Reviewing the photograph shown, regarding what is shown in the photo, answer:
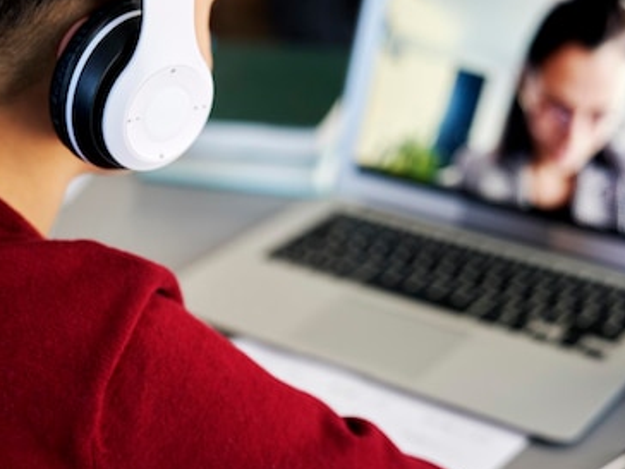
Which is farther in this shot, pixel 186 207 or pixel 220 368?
pixel 186 207

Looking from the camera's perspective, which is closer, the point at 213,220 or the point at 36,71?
the point at 36,71

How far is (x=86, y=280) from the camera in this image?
642mm

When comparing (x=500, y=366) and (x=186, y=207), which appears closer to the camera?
(x=500, y=366)

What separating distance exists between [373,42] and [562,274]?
32cm

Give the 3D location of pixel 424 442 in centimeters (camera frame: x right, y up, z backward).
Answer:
(8, -15, -91)

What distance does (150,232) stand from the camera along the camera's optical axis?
124cm

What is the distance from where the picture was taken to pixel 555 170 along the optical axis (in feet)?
3.74

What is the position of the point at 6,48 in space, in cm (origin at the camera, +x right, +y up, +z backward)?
(-17, 10, -67)

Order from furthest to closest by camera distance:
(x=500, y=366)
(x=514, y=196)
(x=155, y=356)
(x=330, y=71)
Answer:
(x=330, y=71)
(x=514, y=196)
(x=500, y=366)
(x=155, y=356)

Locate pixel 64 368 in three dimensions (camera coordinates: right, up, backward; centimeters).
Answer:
(-12, -7, -62)

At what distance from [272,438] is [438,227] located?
22.8 inches

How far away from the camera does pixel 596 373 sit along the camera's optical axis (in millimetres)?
968

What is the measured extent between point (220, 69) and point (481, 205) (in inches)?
17.4

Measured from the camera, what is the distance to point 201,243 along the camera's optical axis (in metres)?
1.23

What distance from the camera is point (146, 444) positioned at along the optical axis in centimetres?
62

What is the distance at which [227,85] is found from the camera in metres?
1.44

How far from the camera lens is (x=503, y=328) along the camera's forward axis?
1.04 metres

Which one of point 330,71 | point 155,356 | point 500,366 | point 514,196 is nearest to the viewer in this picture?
point 155,356

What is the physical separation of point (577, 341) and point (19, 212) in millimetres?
491

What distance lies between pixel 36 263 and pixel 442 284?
529 mm

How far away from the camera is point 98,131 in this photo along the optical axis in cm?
67
